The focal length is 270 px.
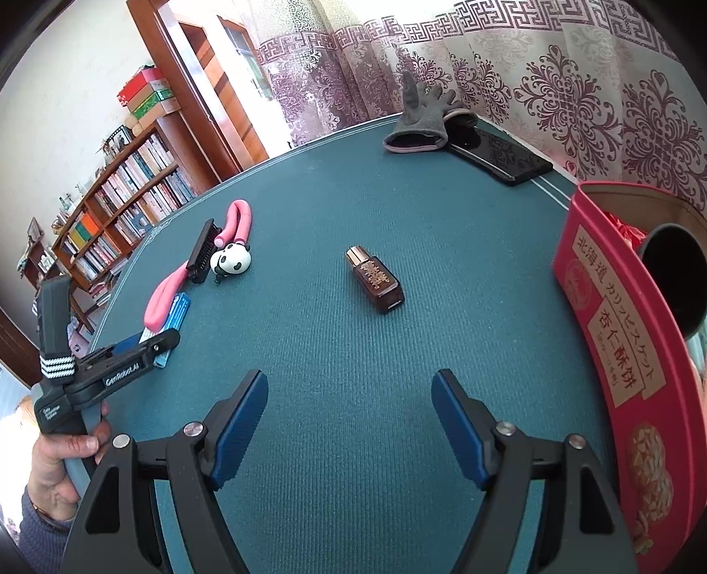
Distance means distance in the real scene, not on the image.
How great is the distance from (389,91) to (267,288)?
0.50 metres

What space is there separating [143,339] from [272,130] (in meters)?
3.15

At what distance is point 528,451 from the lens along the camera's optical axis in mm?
56

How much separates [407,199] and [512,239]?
0.11 metres

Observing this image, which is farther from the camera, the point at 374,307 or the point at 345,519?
the point at 374,307

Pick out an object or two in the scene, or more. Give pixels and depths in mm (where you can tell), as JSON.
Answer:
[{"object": "box", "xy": [177, 310], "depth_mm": 252}, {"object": "dark phone", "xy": [497, 156], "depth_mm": 252}, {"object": "brown bottle", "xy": [377, 281], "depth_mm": 173}, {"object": "red tin", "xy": [621, 336]}, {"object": "grey glove", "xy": [421, 118], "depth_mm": 325}]

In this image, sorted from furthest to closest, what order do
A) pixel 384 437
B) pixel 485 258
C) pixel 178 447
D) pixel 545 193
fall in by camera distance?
1. pixel 545 193
2. pixel 485 258
3. pixel 384 437
4. pixel 178 447

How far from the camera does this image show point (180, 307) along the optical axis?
0.843ft

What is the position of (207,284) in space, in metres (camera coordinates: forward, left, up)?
(0.285, 0.168, 0.005)

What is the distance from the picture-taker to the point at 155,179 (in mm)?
1126

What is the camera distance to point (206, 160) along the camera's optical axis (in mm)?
1273

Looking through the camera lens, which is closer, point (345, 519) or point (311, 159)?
point (345, 519)

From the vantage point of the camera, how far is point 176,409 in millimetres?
180

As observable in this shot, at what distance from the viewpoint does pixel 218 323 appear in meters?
0.23

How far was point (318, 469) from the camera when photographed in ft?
0.40

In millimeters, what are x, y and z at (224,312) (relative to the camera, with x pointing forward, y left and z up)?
(239, 123, -23)

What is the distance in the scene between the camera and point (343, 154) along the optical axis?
1.297 ft

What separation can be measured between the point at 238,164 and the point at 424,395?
161.6 centimetres
